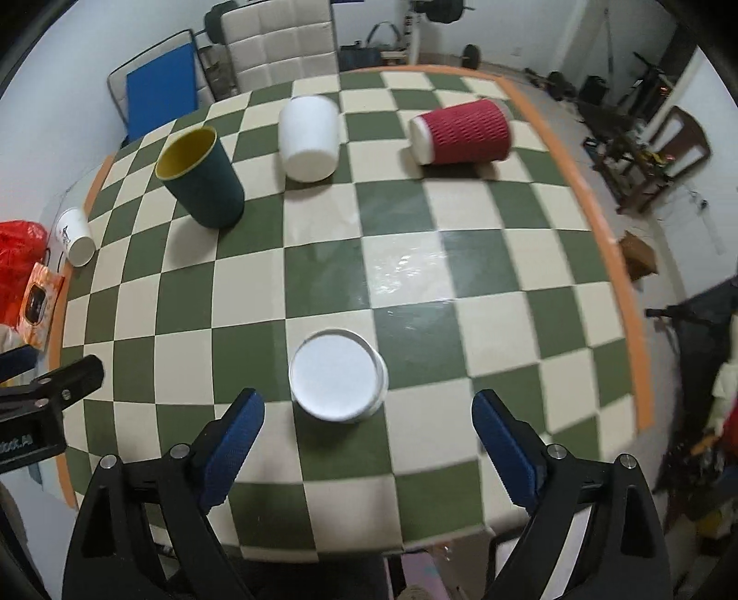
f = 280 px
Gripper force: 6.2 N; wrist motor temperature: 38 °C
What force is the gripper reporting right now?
6.2 N
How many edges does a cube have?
12 edges
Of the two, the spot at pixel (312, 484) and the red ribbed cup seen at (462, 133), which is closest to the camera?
spot at pixel (312, 484)
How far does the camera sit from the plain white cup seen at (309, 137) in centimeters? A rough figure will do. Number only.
25
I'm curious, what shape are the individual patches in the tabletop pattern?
They are squares.
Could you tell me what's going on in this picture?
A robot gripper is held over a green and cream checkered table with several cups on it, in a room with chairs and weights in the background.
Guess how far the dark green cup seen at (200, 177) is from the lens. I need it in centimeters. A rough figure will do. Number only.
20
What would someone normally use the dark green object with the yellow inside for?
Holding drinks
